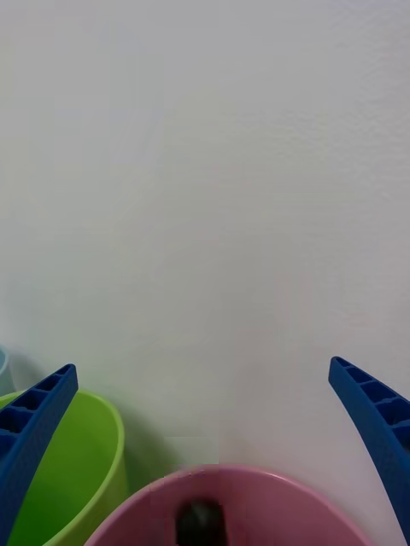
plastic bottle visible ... NO
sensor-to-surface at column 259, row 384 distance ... 0.232 meters
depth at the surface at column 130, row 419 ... 0.327 meters
